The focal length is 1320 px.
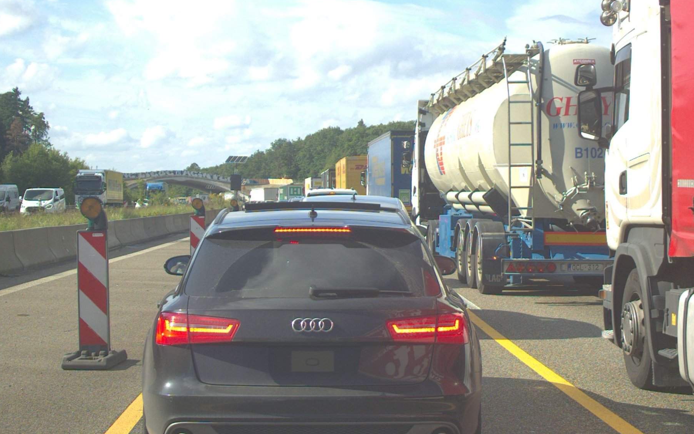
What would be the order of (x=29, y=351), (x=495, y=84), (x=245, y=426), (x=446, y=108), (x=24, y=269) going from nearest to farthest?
(x=245, y=426) → (x=29, y=351) → (x=495, y=84) → (x=24, y=269) → (x=446, y=108)

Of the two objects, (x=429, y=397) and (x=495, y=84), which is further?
(x=495, y=84)

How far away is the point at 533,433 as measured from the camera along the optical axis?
28.3 ft

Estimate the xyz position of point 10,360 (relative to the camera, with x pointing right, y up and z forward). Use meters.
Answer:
(-3.09, -1.32, 12.15)

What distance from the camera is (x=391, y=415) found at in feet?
21.4

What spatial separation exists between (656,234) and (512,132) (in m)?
9.04

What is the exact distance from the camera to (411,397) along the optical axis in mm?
6568

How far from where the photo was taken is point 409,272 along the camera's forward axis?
677 centimetres

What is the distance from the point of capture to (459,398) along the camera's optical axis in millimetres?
6592

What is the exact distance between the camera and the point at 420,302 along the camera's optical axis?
6548 millimetres

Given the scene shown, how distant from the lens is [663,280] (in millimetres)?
9912

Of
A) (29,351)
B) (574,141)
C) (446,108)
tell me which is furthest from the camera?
(446,108)

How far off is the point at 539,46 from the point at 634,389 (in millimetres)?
9474

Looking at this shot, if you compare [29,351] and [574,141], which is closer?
[29,351]

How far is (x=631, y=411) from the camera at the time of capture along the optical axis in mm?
9519

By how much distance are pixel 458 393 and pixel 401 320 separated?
478 millimetres

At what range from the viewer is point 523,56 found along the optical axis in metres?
18.9

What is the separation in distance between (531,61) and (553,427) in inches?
447

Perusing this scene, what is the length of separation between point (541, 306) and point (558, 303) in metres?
0.75

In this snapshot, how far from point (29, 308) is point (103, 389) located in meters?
7.60

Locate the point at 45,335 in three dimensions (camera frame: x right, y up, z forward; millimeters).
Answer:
(-3308, -1292, 14484)

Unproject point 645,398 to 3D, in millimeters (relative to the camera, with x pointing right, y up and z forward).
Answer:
(2306, -1394, 10235)

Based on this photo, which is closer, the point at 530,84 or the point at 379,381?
the point at 379,381
